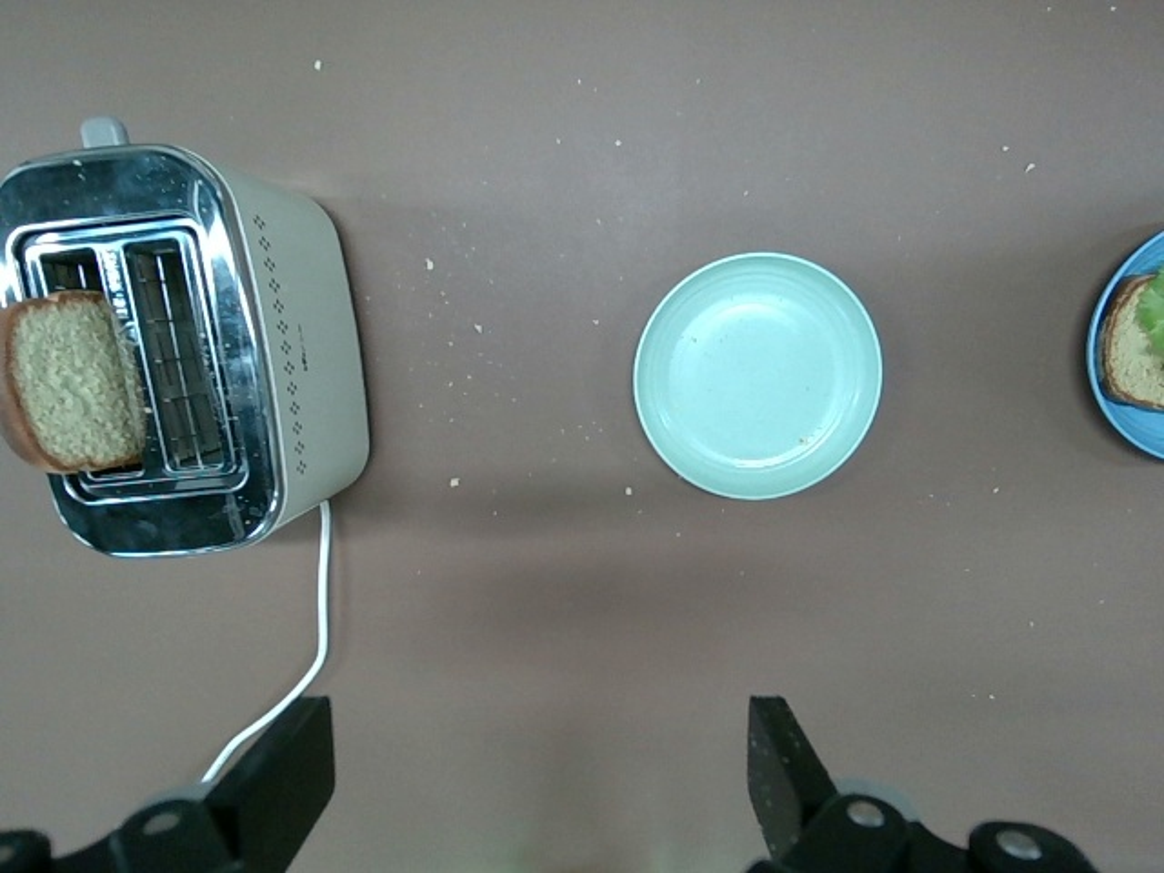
1. If a pan meant to centre the toaster went the wrong way, which edge of the view would the toaster drift toward, right or left?
A. right
B. left
B. left
2. Swinging the camera to the right, is the toaster lost from view later or earlier than the middle of the current shot?
A. earlier
B. later
A. earlier
